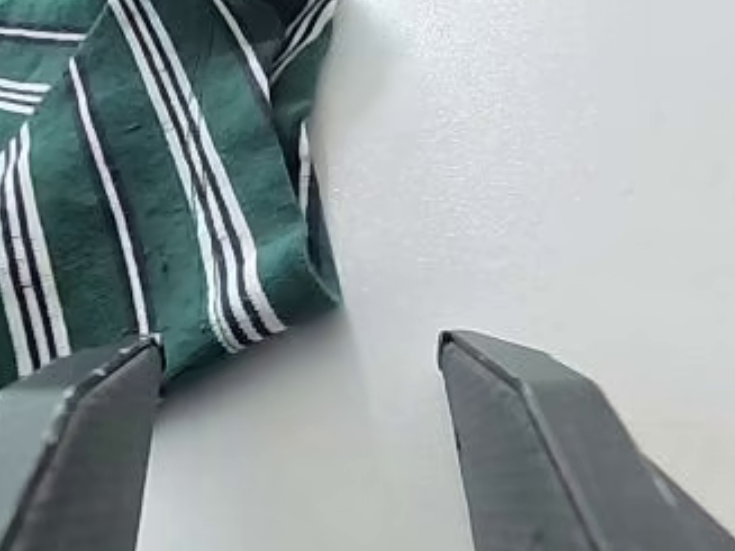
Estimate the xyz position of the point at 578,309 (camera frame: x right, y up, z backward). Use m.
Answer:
(0.036, -0.006, -0.124)

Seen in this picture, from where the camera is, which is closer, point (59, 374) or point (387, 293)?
point (59, 374)

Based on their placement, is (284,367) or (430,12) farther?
(430,12)

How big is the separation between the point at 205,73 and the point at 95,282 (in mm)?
54

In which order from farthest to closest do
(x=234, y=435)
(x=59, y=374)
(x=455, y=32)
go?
(x=455, y=32) > (x=234, y=435) > (x=59, y=374)

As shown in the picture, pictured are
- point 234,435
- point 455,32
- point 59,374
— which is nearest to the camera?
point 59,374

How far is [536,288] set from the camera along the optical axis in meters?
0.13

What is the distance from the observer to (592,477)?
6.4cm

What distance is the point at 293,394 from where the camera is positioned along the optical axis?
0.13 meters

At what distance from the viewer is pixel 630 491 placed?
63 mm

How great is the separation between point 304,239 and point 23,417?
75 mm

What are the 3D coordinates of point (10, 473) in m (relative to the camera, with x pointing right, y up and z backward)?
(-0.033, -0.018, -0.058)

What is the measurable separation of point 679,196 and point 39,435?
0.12 meters

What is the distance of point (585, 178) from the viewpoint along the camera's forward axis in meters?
0.14

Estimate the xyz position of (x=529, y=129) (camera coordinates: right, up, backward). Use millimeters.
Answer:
(32, 29, -147)

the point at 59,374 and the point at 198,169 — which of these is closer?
the point at 59,374

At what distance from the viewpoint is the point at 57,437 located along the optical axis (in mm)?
63

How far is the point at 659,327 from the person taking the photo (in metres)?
0.12

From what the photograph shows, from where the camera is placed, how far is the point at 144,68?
15.6cm

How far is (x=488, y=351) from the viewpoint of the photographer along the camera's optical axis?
0.09 meters

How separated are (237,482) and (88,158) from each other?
0.256ft

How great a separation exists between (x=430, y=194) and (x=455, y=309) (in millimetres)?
28

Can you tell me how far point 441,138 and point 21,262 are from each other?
0.304 ft
